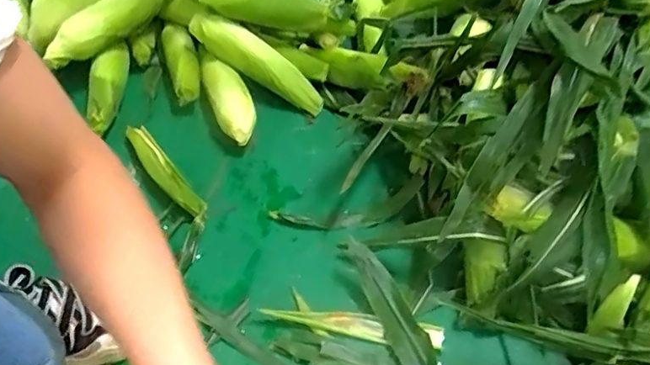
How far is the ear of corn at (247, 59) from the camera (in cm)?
79.9
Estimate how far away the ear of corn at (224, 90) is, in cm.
77.7
